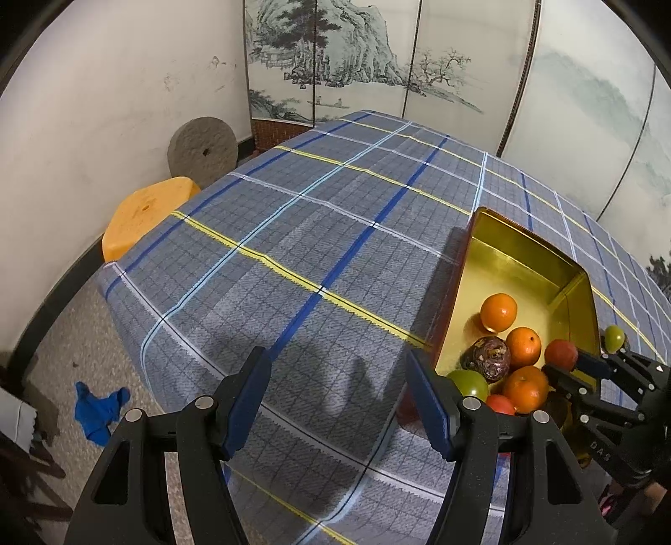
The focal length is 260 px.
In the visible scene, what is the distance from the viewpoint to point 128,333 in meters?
0.19

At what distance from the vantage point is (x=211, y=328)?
0.648 ft

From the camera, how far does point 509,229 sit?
0.24 meters

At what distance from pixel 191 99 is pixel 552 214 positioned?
1658mm

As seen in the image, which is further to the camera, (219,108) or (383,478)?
(219,108)

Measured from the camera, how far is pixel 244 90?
1236mm

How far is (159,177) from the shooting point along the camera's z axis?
1.11 meters

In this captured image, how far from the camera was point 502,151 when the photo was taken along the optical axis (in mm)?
693

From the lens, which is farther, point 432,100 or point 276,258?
point 432,100

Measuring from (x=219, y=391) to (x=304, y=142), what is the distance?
0.46m

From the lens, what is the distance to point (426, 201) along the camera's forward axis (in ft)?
1.06

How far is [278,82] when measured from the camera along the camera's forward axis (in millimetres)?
1110

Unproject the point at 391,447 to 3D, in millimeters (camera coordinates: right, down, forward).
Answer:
(38, 114, 150)

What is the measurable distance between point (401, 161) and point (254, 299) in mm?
340

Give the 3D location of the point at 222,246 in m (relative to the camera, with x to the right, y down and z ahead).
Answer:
(-0.122, -0.040, 0.254)

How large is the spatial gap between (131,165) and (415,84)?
142.6cm

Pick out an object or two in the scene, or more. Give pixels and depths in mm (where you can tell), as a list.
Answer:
- orange stool (142, 214): 531 mm
- blue cloth (98, 411)
- plaid tablecloth (293, 234): 267 mm
- box (524, 247): 246 mm
- round millstone (202, 146): 1179 mm

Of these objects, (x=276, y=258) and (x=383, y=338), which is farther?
(x=276, y=258)
